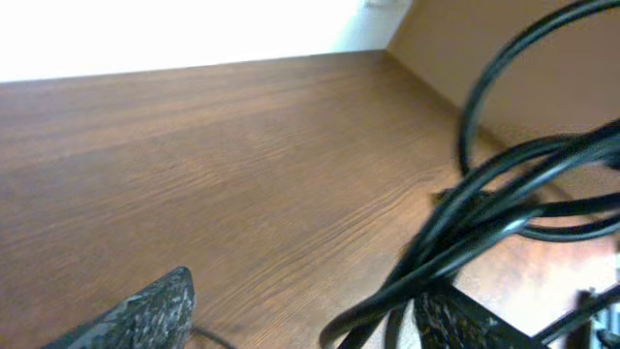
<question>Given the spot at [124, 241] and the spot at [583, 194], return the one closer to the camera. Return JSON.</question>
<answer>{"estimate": "spot at [124, 241]"}</answer>
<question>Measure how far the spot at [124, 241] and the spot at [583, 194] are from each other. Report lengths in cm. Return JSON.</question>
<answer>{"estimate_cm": 101.9}</answer>
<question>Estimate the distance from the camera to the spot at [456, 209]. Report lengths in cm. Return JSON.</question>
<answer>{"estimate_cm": 9.1}</answer>
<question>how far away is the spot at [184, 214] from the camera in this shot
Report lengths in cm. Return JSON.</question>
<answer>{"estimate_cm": 36.7}</answer>
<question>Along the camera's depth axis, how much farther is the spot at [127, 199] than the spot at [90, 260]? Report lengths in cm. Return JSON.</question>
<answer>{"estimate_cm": 5.5}</answer>
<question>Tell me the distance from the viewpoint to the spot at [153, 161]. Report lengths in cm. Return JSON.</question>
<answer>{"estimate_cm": 40.0}</answer>
